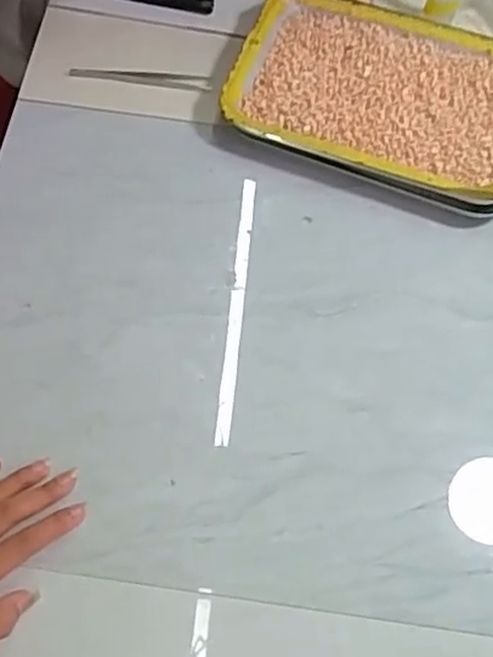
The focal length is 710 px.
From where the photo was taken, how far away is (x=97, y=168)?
0.60 meters

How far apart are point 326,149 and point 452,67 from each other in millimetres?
154

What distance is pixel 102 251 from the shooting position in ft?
1.84

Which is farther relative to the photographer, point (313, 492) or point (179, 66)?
point (179, 66)

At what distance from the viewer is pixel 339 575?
0.47 meters

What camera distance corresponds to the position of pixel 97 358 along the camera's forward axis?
0.52m

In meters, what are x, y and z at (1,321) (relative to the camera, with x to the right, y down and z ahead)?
(-0.185, -0.005, 0.519)

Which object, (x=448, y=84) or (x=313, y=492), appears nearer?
(x=313, y=492)

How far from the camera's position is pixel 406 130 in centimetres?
61.6

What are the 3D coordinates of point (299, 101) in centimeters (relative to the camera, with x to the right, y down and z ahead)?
(4.3, -19.5, 62.1)

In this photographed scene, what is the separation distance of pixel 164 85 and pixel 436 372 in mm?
345

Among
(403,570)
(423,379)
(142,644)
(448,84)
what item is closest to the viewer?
(142,644)

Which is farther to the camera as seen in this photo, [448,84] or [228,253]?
[448,84]

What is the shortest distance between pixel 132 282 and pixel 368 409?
0.20 m

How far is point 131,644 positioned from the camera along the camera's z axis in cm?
43.2

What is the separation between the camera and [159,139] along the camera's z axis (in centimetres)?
61.8

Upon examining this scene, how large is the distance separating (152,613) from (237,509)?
0.09 metres

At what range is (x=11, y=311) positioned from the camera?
0.52 metres

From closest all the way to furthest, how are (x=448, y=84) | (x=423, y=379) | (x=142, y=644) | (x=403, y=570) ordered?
(x=142, y=644) < (x=403, y=570) < (x=423, y=379) < (x=448, y=84)

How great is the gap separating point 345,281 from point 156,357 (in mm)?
163

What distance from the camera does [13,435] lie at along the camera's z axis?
19.00 inches

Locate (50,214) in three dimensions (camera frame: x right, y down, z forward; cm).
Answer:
(-16.4, -9.5, 57.8)

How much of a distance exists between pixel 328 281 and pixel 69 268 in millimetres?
204
